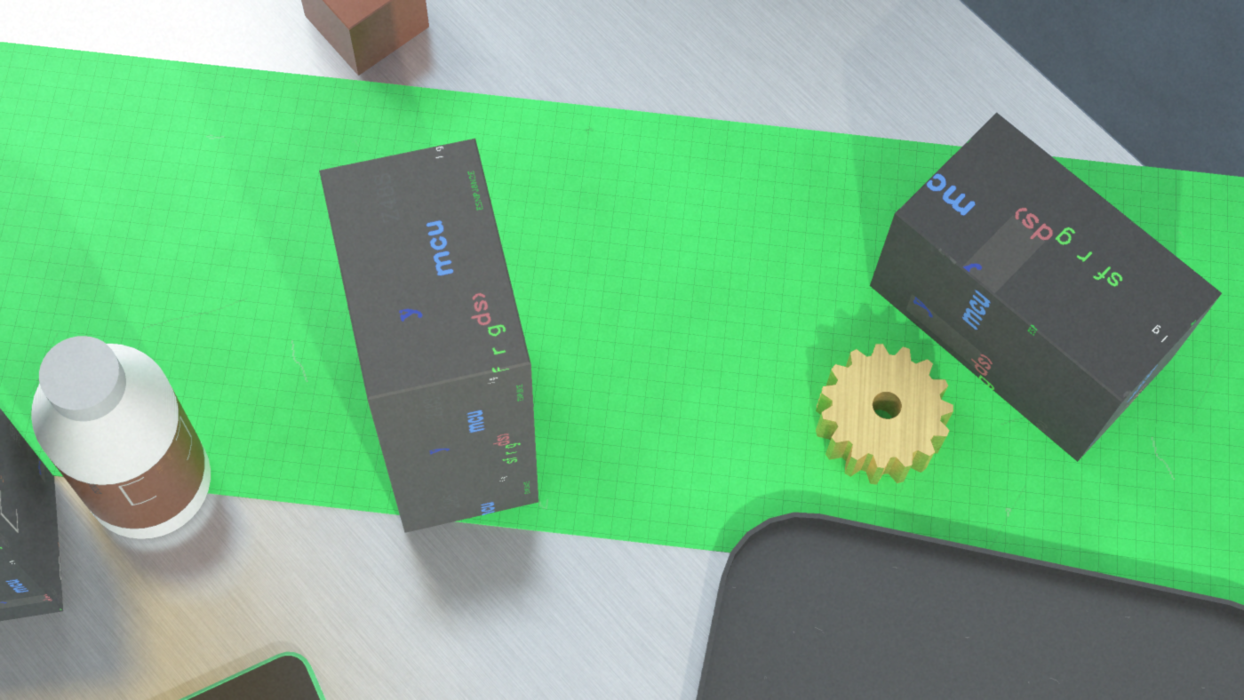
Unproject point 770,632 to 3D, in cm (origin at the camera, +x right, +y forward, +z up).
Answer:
(6.4, 83.9, -12.1)

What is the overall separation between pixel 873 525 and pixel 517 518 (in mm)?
155

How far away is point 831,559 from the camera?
33.52 inches

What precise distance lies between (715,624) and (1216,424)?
0.813 feet

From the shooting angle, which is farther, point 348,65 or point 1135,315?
point 348,65

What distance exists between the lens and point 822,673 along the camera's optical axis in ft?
2.73

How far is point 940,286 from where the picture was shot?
2.786 ft

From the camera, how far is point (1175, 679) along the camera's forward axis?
835 millimetres

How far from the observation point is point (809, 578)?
0.85 m

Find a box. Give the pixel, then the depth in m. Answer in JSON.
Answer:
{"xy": [1039, 285], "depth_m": 0.820}

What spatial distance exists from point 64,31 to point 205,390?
20.2 cm

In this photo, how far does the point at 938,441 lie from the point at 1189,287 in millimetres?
125

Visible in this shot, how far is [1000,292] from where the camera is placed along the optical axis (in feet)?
2.69

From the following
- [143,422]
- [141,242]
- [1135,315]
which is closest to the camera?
[143,422]

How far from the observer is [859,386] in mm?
860

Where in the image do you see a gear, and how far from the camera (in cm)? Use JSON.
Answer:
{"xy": [893, 396], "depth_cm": 86.2}

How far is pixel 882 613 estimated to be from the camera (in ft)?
2.77

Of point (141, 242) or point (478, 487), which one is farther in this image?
point (141, 242)

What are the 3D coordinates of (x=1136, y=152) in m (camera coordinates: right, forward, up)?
(0.355, 1.351, 0.136)
